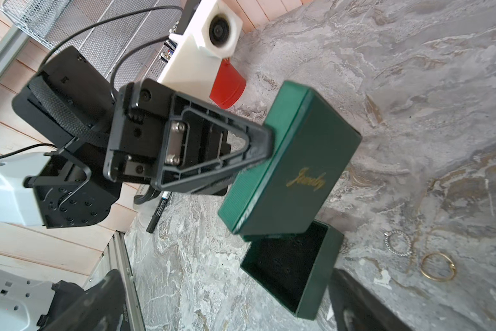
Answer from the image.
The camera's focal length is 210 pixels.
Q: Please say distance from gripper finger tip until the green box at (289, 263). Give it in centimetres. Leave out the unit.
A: 15.5
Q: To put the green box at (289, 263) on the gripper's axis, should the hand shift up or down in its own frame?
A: down
